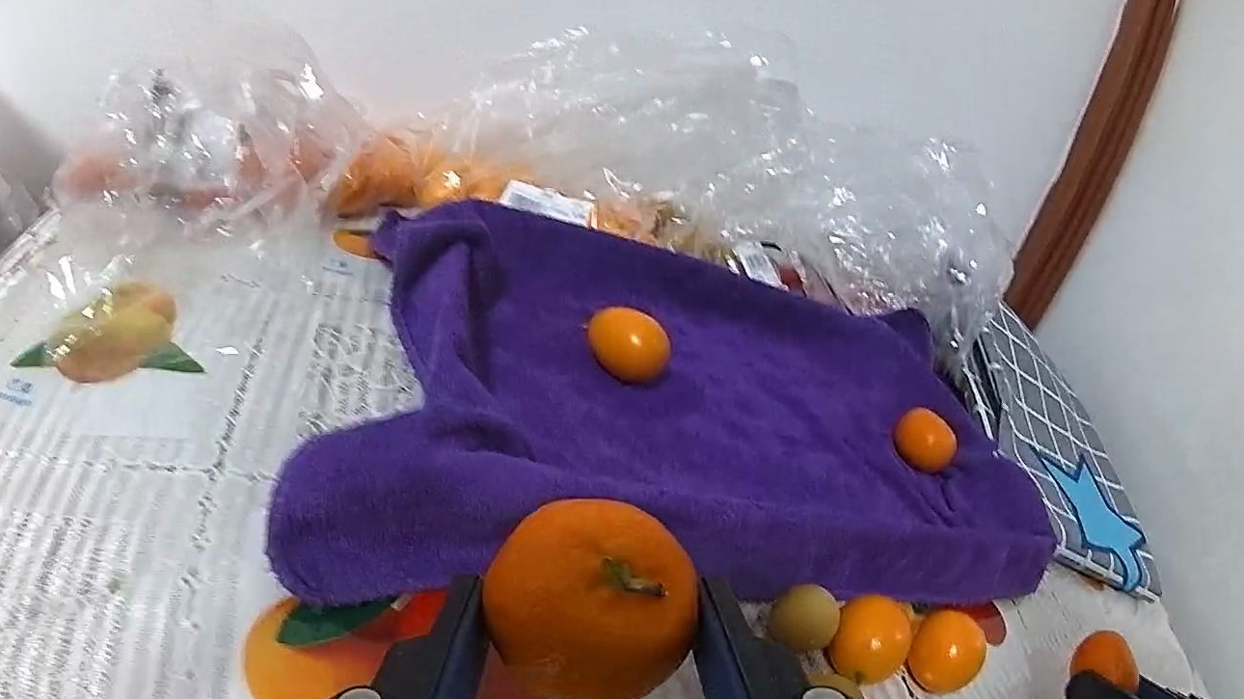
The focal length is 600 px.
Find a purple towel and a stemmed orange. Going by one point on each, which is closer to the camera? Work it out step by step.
Purple towel: pixel (695, 446), depth ~ 25.7 cm
Stemmed orange: pixel (591, 603), depth ~ 10.0 cm
Compare the depths: 10.0 < 25.7
Closer to the camera: stemmed orange
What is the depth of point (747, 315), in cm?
36.7
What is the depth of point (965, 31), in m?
0.41
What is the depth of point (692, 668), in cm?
17.4
